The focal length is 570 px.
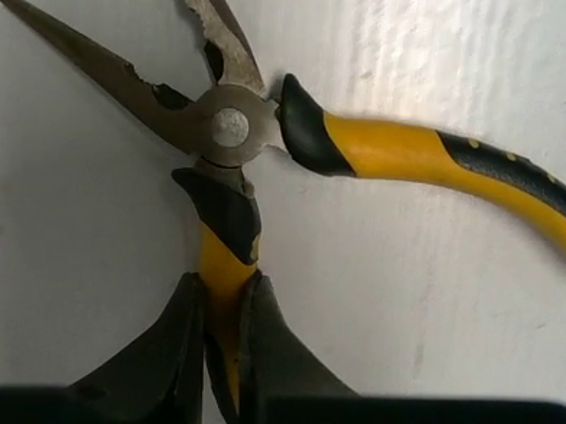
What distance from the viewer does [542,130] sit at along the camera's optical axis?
140mm

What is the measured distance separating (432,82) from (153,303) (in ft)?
0.296

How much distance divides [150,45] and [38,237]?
0.189 feet

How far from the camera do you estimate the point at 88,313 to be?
0.493 ft

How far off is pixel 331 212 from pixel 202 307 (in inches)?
1.65

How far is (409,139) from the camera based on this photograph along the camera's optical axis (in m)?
0.126

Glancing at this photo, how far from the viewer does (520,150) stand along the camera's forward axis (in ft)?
0.464

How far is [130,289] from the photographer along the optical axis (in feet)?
0.487

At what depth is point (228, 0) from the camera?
5.14 inches

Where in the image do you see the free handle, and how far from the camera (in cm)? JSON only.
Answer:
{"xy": [469, 176], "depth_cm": 12.8}

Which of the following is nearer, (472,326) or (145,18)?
(145,18)

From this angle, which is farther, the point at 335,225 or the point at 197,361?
the point at 335,225

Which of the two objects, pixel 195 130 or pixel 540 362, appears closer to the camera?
pixel 195 130

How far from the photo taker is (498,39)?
0.134 metres

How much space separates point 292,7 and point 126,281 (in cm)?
8.1

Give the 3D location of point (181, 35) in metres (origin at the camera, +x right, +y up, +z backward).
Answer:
(-0.024, 0.041, -0.132)

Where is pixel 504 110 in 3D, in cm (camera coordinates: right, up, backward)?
(5.3, 2.4, -13.9)

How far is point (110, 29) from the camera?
0.131 meters
